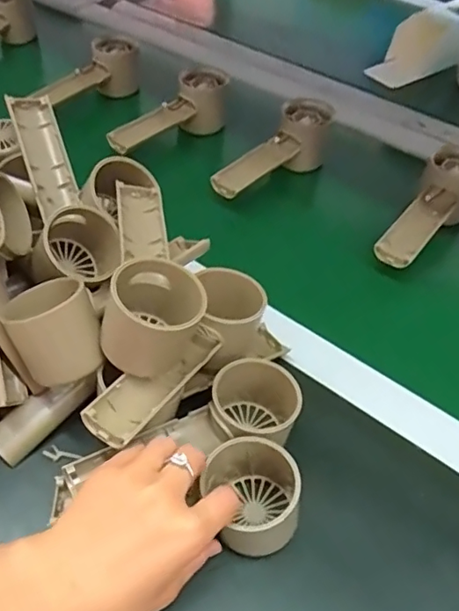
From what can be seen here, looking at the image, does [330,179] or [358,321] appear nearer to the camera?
[330,179]

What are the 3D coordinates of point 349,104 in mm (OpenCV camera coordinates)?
(147, -250, 738)

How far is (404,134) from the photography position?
706mm

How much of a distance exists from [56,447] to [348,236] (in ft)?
1.448

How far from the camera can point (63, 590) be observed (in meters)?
0.240

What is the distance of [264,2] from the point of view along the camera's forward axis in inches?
45.66

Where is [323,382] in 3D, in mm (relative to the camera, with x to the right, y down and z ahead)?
(70, 61, 423)

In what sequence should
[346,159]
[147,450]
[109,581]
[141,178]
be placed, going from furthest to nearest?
[346,159] → [141,178] → [147,450] → [109,581]

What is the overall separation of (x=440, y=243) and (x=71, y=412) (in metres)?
0.456

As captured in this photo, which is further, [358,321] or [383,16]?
[383,16]

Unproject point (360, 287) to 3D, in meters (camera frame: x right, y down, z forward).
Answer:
(0.157, -0.019, 0.700)

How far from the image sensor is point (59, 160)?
417mm

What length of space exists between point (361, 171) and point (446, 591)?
1.447 ft

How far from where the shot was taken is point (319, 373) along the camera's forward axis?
0.430 m

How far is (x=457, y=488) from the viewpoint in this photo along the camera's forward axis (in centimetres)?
38.3

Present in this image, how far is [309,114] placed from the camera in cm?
62.0

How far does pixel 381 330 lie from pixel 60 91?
491 millimetres

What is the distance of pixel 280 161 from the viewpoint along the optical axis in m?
0.573

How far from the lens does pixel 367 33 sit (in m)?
1.213

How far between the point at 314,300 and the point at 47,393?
41.8 centimetres

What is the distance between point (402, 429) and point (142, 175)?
271 mm

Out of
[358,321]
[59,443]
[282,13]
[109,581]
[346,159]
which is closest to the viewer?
[109,581]

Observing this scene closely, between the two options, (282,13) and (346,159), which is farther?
(282,13)
